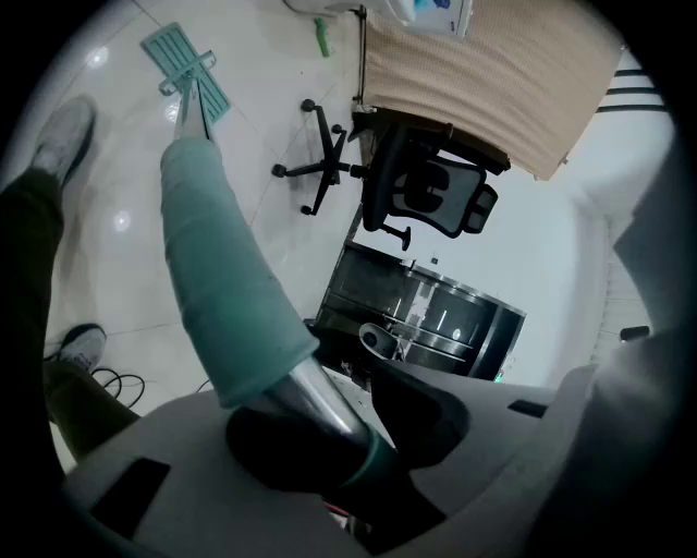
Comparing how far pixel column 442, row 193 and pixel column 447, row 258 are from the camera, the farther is pixel column 447, row 258.
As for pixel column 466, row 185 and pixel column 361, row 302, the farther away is pixel column 361, row 302.
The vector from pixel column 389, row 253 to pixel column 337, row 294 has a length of 1.02 m.
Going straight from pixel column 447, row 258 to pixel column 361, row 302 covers 1.46 m.
